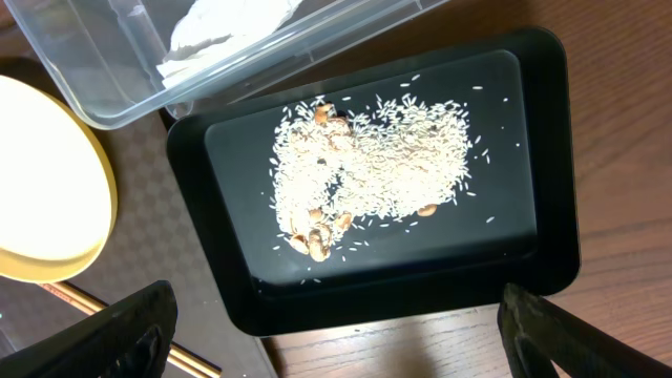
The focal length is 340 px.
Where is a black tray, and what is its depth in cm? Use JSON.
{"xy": [437, 268], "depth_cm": 29.3}
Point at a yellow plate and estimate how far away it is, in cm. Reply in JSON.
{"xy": [57, 179], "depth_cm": 30.5}
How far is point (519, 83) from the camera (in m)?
0.244
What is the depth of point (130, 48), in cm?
25.5
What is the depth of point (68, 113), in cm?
27.6
